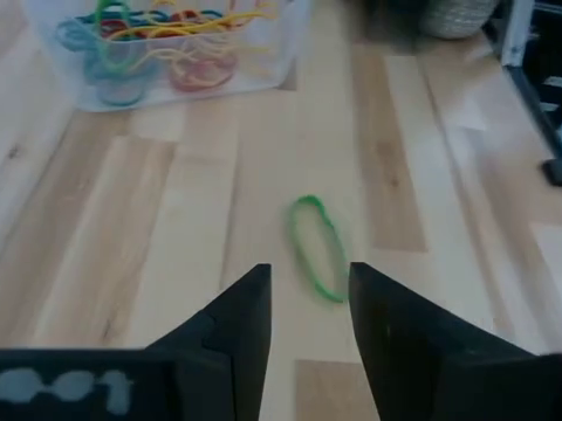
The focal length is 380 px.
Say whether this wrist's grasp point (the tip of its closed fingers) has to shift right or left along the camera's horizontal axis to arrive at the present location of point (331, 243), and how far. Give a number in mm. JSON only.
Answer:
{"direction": "right", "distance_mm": 23}

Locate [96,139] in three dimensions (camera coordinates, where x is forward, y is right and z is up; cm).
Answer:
(26.6, -13.0, 5.0)

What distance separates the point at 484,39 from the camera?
0.447 metres

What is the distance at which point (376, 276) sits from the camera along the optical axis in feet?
0.312

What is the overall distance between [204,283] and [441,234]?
16.4cm

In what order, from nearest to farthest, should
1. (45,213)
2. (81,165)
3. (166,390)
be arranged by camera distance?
1. (166,390)
2. (45,213)
3. (81,165)

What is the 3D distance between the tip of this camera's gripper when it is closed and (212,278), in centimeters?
12.0

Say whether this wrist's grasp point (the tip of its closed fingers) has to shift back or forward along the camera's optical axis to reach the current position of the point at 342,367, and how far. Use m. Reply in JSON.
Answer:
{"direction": "forward", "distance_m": 0.089}

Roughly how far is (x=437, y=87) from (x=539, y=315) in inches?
9.11

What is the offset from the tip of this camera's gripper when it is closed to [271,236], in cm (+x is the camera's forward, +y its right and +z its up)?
(13.1, -1.6, 0.4)

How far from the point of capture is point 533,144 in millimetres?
340

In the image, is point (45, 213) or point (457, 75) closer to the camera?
point (45, 213)

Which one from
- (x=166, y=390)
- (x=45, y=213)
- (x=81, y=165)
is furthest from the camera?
(x=81, y=165)

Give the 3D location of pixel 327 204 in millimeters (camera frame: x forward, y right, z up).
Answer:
(263, 32, 4)

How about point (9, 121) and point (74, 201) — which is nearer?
point (74, 201)

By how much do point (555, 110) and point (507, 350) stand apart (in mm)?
670

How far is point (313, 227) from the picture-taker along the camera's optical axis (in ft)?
0.818

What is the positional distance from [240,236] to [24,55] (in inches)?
9.62

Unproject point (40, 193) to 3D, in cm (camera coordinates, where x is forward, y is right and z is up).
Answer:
(23.3, -14.9, 1.0)

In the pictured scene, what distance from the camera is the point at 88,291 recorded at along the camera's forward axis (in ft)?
0.662

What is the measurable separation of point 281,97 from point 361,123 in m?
0.071

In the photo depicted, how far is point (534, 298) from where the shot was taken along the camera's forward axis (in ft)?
0.794

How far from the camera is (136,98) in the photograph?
11.67 inches

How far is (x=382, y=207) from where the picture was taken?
0.882 ft

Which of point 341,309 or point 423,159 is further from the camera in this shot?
point 423,159

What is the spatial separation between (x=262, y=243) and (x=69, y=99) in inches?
7.42

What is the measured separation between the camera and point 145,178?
9.93 inches
